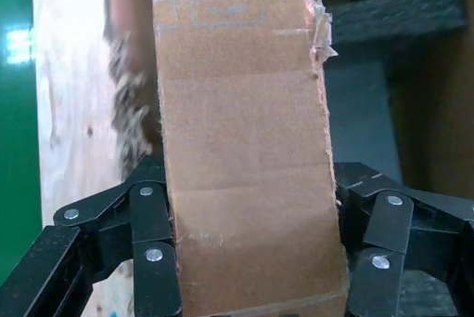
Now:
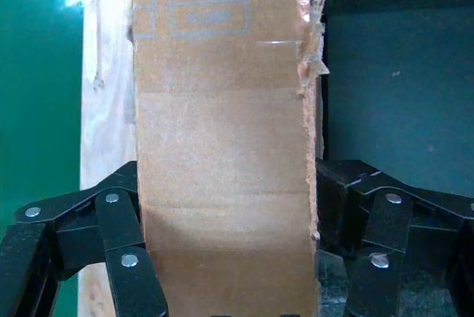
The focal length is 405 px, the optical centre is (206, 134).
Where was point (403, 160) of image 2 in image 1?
hidden
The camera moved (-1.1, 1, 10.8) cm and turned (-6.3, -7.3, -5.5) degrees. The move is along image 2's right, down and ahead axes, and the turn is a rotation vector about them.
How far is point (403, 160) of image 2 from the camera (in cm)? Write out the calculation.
Match in image 1: hidden, so can't triangulate
Estimated depth ≈ 31.8 cm
